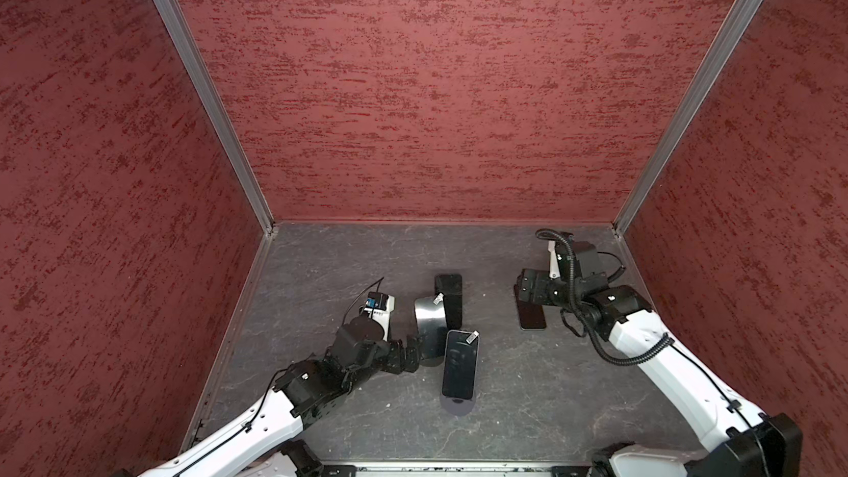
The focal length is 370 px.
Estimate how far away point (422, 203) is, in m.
1.203
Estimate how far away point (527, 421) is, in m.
0.844
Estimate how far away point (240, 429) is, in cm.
47.4
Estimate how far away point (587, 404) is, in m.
0.870
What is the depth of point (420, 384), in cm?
89.5
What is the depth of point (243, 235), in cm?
113.4
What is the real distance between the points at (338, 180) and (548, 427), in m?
0.877
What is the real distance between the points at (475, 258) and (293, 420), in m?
0.759
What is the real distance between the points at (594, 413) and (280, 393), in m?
0.705
